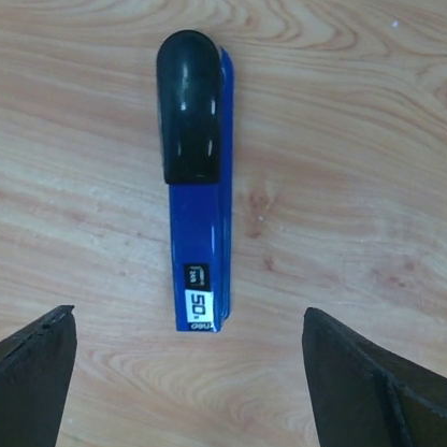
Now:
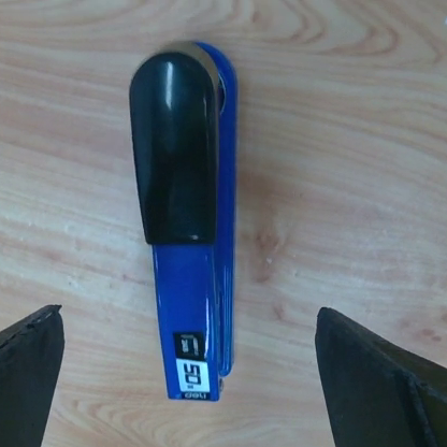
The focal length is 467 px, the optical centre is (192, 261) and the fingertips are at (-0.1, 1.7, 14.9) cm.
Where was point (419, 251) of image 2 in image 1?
[383, 208]
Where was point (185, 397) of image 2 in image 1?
[191, 328]
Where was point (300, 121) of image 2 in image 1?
[285, 102]
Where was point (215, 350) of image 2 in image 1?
[217, 285]
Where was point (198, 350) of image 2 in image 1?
[204, 281]
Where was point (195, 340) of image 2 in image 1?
[201, 270]
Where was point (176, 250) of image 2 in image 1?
[187, 189]
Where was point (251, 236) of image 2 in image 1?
[246, 197]
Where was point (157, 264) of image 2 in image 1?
[172, 204]
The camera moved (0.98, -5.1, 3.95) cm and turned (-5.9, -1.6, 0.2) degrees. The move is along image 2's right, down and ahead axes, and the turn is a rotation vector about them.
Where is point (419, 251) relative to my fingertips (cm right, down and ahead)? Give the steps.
In image 1: (383, 208)
Lens distortion: small
Without the rotation = (383, 208) rotated by (5.9, 1.6, -0.2) degrees = (402, 157)
Parallax in y = 157 - 251 = -94 px
Pixels from centre = 157 - 261 = -104 px
Depth = (focal length · move down - pixels from centre · move ahead) / parallax = (467 · (-5.1) - (-104) · 3.95) / (-94) = (-2381.7 - (-410.8)) / (-94) = -1970.9 / (-94) = 21.0 cm
Right of the camera = (x - centre x) · depth / focal length = (419 - 192) · 21.0 / 467 = 10.2 cm
Down from the camera = (y - centre y) · depth / focal length = (251 - 261) · 21.0 / 467 = -0.4 cm
From the fingertips = (right, down, depth) - fingertips = (10.2, -0.4, 21.0) - (-0.1, 1.7, 14.9) = (10.3, -2.1, 6.1) cm
Would the fingertips close on that exact spot? no
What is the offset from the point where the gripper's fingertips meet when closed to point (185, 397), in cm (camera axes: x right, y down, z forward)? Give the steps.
In image 1: (191, 328)
Lens distortion: small
Without the rotation = (191, 328) rotated by (5.9, 1.6, -0.2) degrees = (204, 279)
Parallax in y = 279 - 397 = -118 px
Pixels from centre = 279 - 261 = 18 px
Depth = (focal length · move down - pixels from centre · move ahead) / parallax = (467 · (-5.1) - 18 · 3.95) / (-118) = (-2381.7 - 71.1) / (-118) = -2452.8 / (-118) = 20.8 cm
Right of the camera = (x - centre x) · depth / focal length = (185 - 192) · 20.8 / 467 = -0.3 cm
Down from the camera = (y - centre y) · depth / focal length = (397 - 261) · 20.8 / 467 = 6.1 cm
From the fingertips = (right, down, depth) - fingertips = (-0.3, 6.1, 20.8) - (-0.1, 1.7, 14.9) = (-0.2, 4.4, 5.9) cm
Would the fingertips close on that exact spot? no
